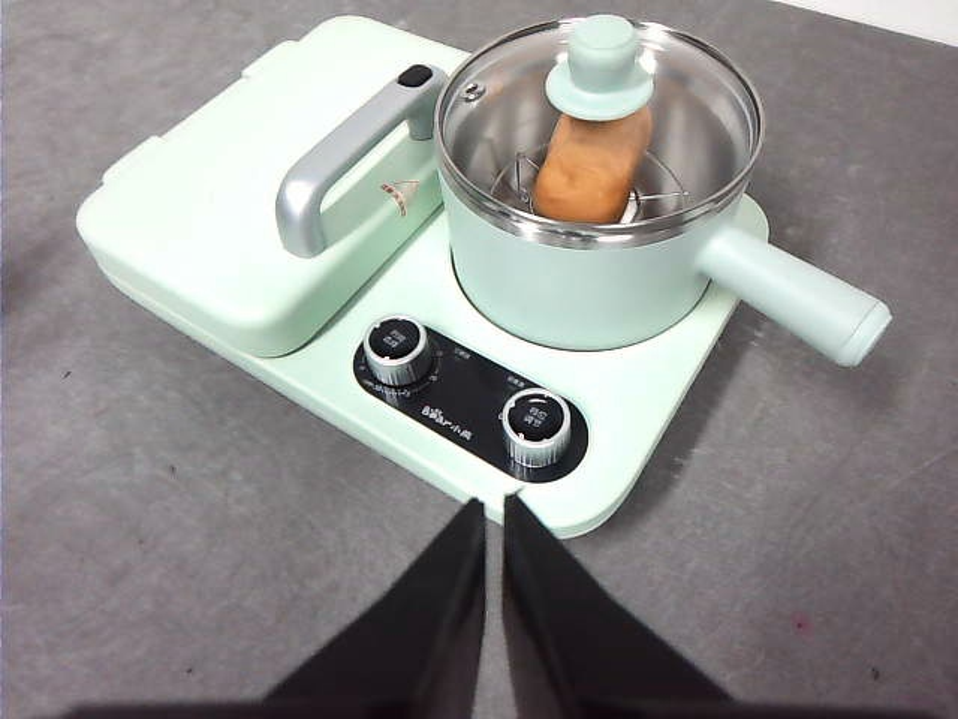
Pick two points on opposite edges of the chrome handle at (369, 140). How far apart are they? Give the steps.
Actual size ≈ 13.5 cm
Edge pixels: (280, 237), (438, 67)
Apparent size = √((438 − 280)² + (237 − 67)²) = 232 px
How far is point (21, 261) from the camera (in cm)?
49.2
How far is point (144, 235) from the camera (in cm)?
37.5
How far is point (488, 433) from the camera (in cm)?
33.1
